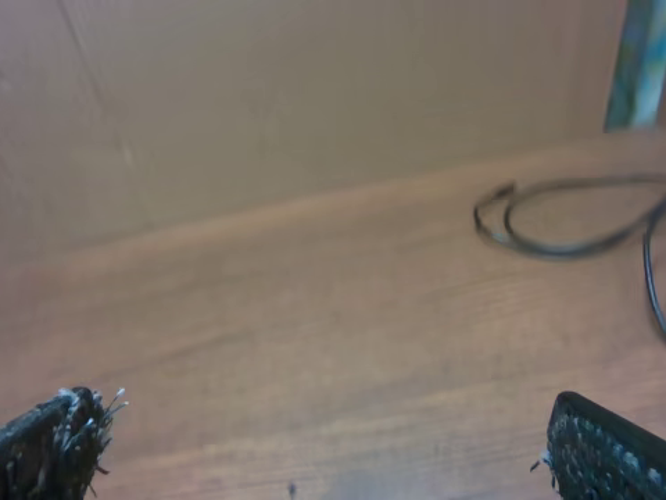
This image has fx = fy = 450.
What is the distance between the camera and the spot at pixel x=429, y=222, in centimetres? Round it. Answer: 53
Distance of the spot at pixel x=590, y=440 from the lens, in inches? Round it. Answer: 3
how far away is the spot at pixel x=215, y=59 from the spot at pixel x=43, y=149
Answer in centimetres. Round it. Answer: 25
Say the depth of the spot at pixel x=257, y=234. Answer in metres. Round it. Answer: 0.58
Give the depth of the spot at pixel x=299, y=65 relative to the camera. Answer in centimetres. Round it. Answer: 56
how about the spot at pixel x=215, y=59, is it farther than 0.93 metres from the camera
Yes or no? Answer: No
